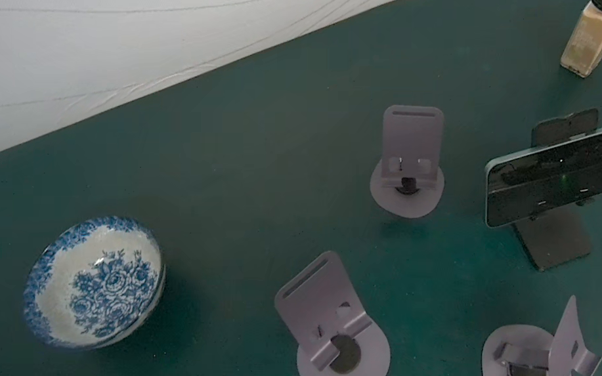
Operator: Of pixel x=166, y=41 and the dark stand seen at x=559, y=243, which one is farther from the camera?
Robot: Pixel x=166, y=41
Operator: Tell me: the blue-patterned bowl seen at x=94, y=281 or pixel x=529, y=298, which is nearer the camera?
Robot: Pixel x=529, y=298
Operator: What's the camera depth reading for pixel x=107, y=337?
Robot: 44.0 centimeters
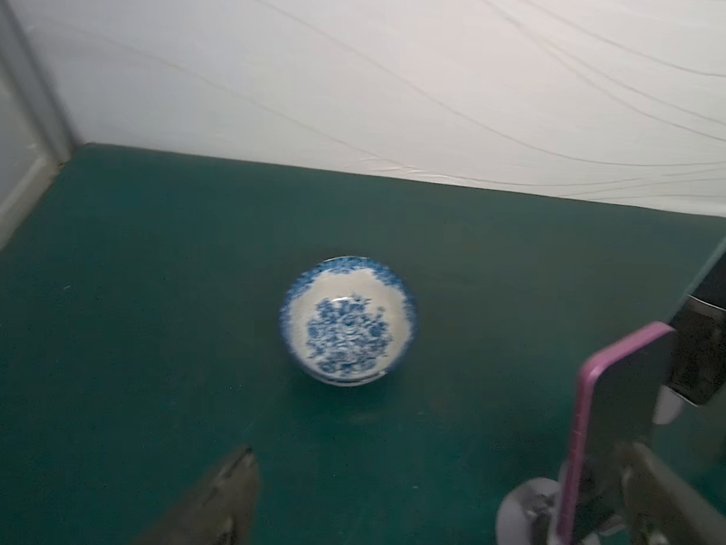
Operator: Of pixel x=524, y=328 and pixel x=438, y=218, which one is farther from the camera?
Robot: Pixel x=438, y=218
Operator: Tell me: pixel x=395, y=146 or the blue-and-white bowl seen at x=349, y=321, which is nearer the camera?
Robot: The blue-and-white bowl seen at x=349, y=321
Operator: What's the camera depth reading for pixel x=67, y=339?
Robot: 39.7 centimeters
